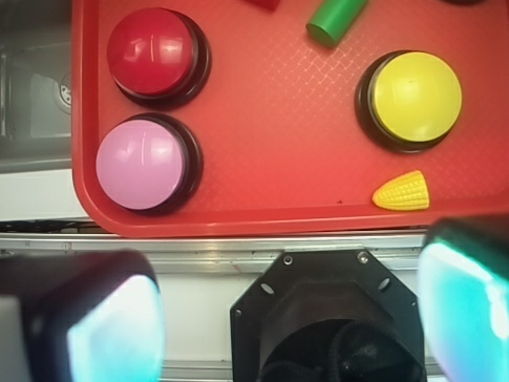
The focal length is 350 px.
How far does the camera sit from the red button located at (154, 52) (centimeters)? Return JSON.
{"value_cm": 27.4}
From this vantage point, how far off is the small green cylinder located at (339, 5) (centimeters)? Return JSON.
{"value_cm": 28.2}
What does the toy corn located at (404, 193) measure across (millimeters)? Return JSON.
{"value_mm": 29}
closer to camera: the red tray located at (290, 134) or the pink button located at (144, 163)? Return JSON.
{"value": "pink button"}
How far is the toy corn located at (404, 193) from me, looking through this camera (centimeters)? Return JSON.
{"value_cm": 28.7}
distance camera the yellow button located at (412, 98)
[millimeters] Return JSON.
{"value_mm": 270}
